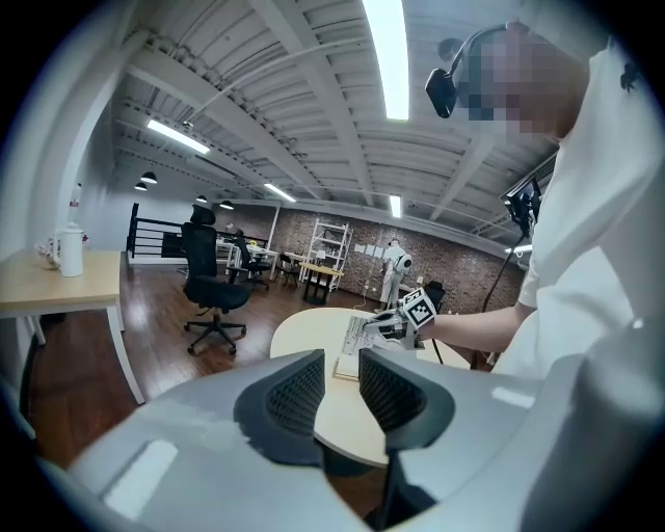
Tell me how far into the scene the surface at (441, 243) sits, measured from the camera. [cm] Reply in plain English.
Answer:
The surface at (441, 243) sits about 377 cm away.
The surface at (363, 283) closer than 300 cm to the lens? (yes/no)
Answer:
No.
Who is nearer to the camera, the surface at (448, 186) or the surface at (257, 273)? Reply in plain English.
Answer:
The surface at (448, 186) sits closer.
What's the camera-distance offset of the surface at (381, 175) beyond the surface at (321, 130) (cm)? Reply in plain English.
Answer:
The surface at (381, 175) sits 87 cm further back.
does the surface at (387, 179) sit further than 200 cm away from the lens
(yes/no)
Answer:
Yes.
